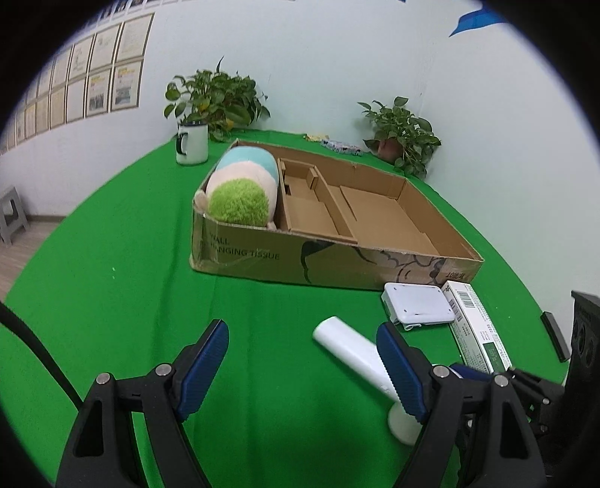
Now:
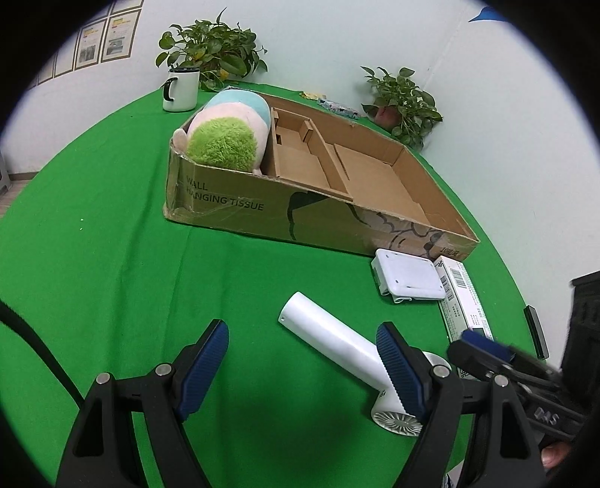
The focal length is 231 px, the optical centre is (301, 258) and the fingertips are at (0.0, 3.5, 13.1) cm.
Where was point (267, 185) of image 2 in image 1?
[281, 237]
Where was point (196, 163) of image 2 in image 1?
[218, 221]
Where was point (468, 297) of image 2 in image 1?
[477, 315]
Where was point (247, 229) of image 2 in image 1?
[266, 277]
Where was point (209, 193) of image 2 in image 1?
[231, 246]
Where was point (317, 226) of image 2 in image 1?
[329, 269]
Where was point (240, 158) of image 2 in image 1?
[256, 215]
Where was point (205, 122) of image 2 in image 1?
[222, 184]
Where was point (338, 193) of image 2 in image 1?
[343, 238]
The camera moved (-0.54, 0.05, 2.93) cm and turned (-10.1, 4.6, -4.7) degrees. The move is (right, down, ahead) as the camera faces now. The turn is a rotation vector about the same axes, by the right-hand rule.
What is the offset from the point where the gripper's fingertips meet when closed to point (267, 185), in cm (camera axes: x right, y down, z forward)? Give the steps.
Same point in image 1: (281, 237)
Lens distortion: small
Without the rotation = (281, 237) rotated by (10.1, -4.6, 4.7) degrees = (265, 192)
Shift in y = 192 - 185 = 7 px, too small to triangulate
Depth by eye ≈ 18.6 cm
Right of the camera ≈ -2.8 cm
Down from the camera ≈ -6.2 cm
From the fingertips = (right, down, depth) - fingertips = (-2.8, -6.2, 18.6) - (0.0, 3.5, 13.1) = (-2.8, -9.7, 5.5) cm
Would closing now pinch that exact spot? no
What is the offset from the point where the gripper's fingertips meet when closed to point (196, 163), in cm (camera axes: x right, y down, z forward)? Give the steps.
Same point in image 1: (218, 221)
Lens distortion: too large to triangulate
Depth by eye ≈ 16.4 cm
Right of the camera ≈ -8.7 cm
Down from the camera ≈ -7.9 cm
From the fingertips = (right, down, depth) - fingertips = (-8.7, -7.9, 16.4) - (0.0, 3.5, 13.1) = (-8.7, -11.4, 3.3) cm
Would closing now pinch that exact spot? no
